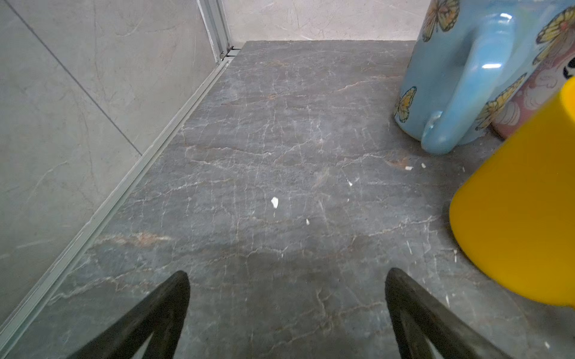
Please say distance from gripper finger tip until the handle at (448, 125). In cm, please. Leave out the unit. 14.1
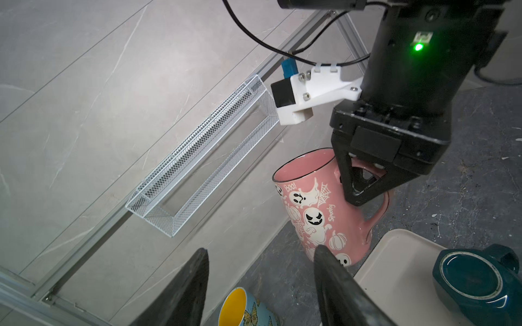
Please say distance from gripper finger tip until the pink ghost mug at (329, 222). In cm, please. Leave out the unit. 12.6
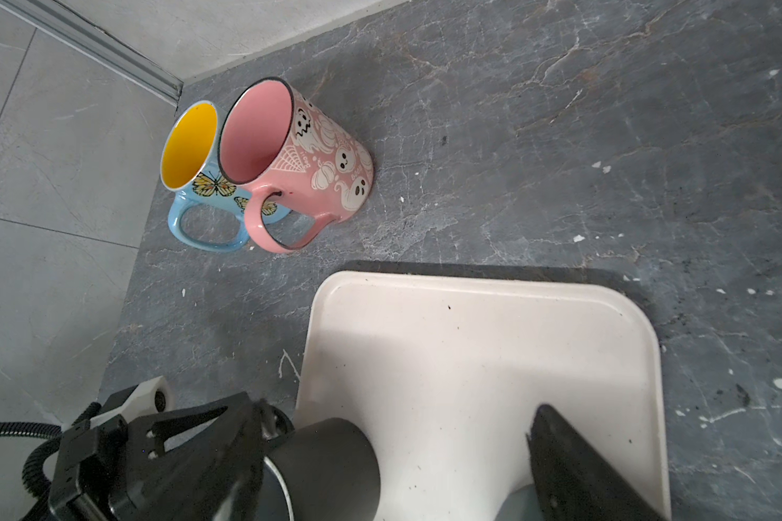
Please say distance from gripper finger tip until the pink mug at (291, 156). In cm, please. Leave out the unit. 21.1
